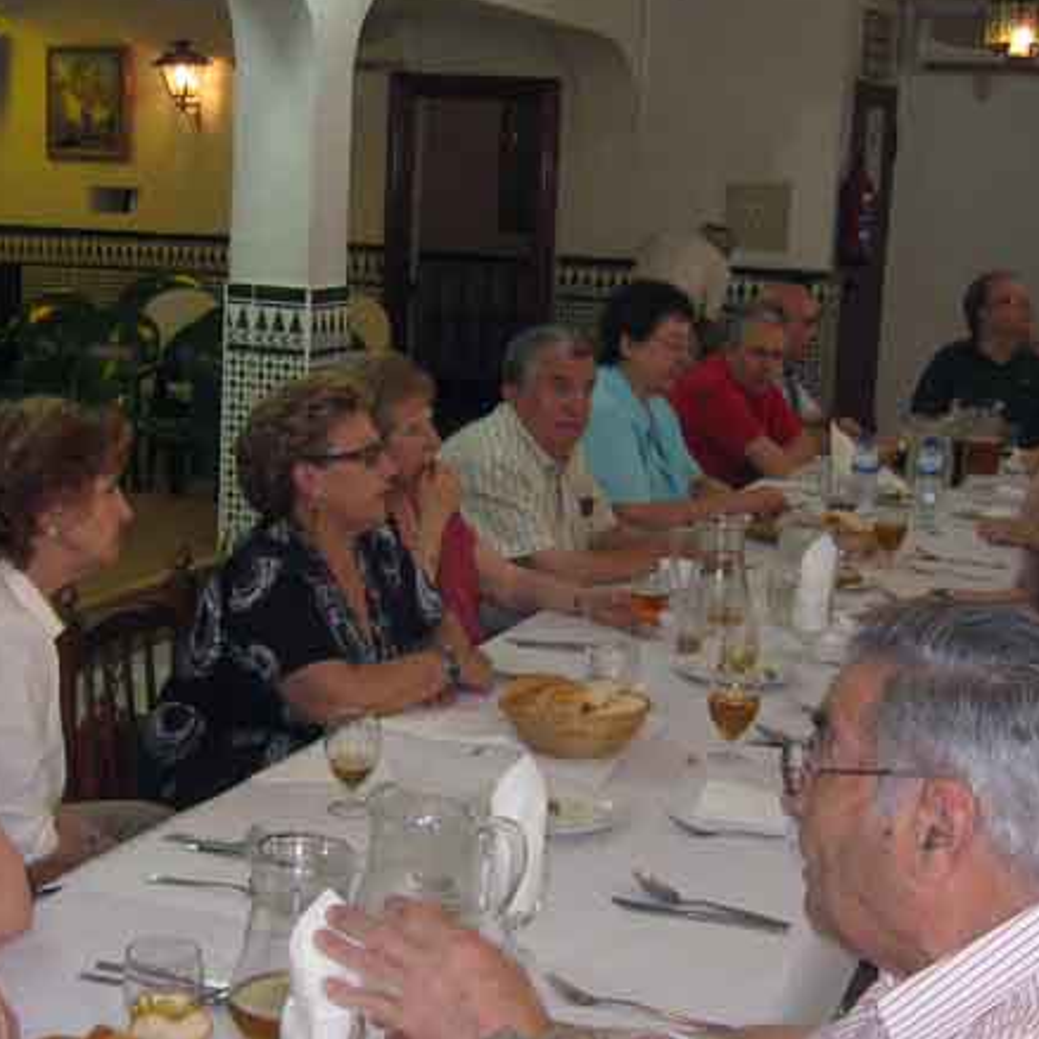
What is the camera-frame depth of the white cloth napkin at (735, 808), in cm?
284.4
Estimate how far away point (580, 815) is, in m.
2.746
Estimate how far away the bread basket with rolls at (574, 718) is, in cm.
304.5
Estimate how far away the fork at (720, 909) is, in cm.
250.0
